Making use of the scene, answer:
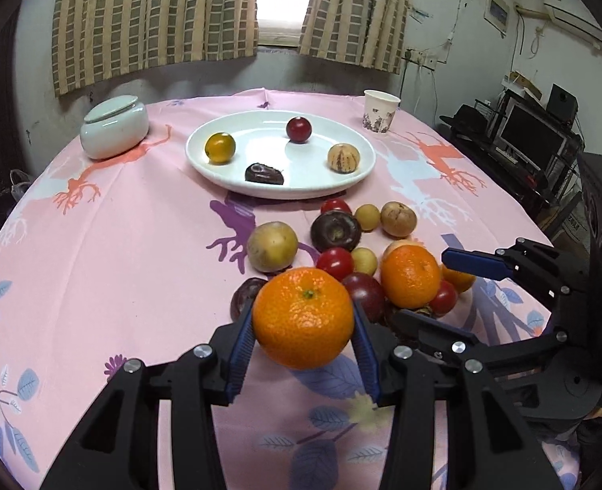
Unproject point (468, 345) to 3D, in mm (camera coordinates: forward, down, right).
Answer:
(93, 49, 82)

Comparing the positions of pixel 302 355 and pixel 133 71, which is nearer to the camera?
pixel 302 355

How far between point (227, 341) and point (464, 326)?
0.201m

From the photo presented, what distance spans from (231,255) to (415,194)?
0.817 ft

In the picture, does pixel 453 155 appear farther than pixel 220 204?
Yes

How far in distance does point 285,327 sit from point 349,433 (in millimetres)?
97

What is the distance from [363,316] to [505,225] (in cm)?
34.4

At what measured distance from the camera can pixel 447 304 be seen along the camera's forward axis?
171 mm

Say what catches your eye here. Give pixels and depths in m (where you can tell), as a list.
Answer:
- pink tablecloth (134, 244): 0.195 m
- orange (303, 316): 0.090 m
- paper cup (379, 109): 0.388 m
- white plate (238, 175)

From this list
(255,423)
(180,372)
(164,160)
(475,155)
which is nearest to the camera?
(180,372)

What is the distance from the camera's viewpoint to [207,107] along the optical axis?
17.20 inches

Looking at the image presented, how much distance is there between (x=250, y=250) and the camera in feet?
0.606

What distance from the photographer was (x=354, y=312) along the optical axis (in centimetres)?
10.5

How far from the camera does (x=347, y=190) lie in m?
0.291

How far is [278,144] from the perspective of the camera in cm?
34.6

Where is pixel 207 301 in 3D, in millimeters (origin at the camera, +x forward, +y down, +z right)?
(173, 42, -71)

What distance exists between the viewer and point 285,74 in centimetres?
86.6

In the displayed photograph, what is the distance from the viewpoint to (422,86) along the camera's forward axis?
99.1 centimetres
